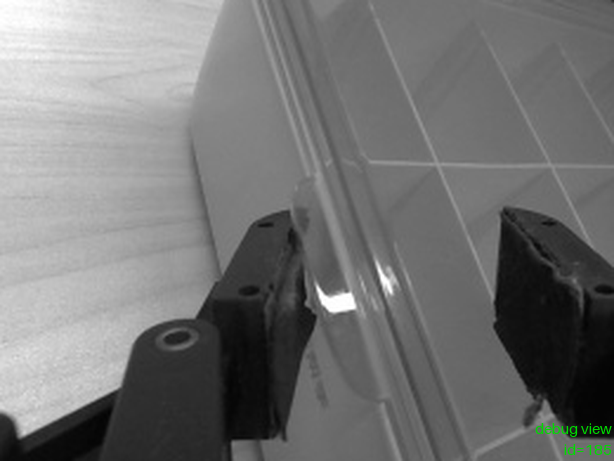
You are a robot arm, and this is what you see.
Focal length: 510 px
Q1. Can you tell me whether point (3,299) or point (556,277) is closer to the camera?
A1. Point (556,277)

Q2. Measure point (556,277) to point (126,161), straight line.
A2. 148 mm

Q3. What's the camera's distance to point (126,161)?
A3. 181 mm

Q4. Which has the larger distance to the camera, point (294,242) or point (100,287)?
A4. Point (100,287)

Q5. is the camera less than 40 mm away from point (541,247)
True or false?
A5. False

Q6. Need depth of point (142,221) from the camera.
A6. 173 mm

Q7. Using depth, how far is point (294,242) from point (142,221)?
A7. 96 mm

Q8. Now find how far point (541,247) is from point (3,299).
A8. 137 mm

